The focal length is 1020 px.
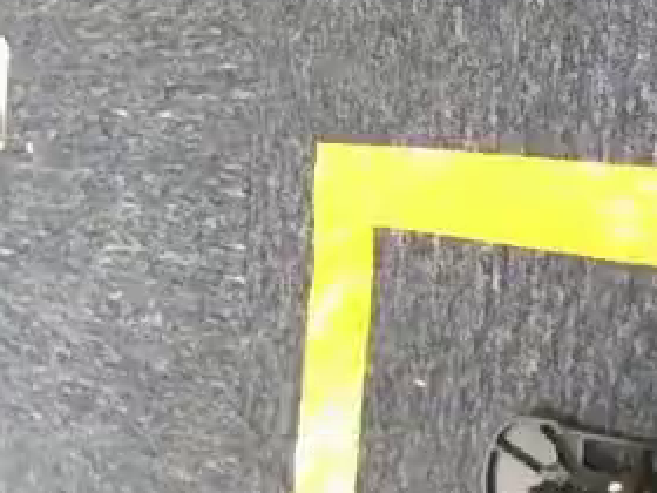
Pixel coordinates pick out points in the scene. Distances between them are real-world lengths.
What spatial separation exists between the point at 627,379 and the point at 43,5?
0.67 metres

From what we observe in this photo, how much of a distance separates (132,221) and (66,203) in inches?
3.94

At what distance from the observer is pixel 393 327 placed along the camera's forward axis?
0.74 metres

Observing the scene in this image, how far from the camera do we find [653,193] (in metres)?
0.61

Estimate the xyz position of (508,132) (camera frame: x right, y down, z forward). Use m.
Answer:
(0.116, -0.074, 0.666)

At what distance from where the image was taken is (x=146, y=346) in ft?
3.01

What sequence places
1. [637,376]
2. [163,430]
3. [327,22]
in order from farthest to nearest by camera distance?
[163,430], [327,22], [637,376]

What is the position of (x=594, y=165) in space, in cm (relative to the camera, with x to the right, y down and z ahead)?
(16.2, -5.0, 62.8)

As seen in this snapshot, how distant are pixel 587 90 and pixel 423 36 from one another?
128mm

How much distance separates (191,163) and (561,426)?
384 mm

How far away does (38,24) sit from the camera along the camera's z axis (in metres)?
0.99

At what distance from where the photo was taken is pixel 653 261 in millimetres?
610

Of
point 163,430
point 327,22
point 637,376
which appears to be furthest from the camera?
point 163,430

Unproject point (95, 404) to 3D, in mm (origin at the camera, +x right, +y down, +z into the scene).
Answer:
(-224, 151, 976)

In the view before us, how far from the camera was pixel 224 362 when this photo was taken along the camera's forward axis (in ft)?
2.81

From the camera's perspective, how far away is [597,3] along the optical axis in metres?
0.62

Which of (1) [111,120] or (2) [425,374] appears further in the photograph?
(1) [111,120]

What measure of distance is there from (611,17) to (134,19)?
44.7 cm

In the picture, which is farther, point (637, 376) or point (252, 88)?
point (252, 88)

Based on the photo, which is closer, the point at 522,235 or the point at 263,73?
the point at 522,235

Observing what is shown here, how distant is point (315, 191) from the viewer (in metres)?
0.77

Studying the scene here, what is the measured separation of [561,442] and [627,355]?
0.07 m

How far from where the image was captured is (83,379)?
984mm
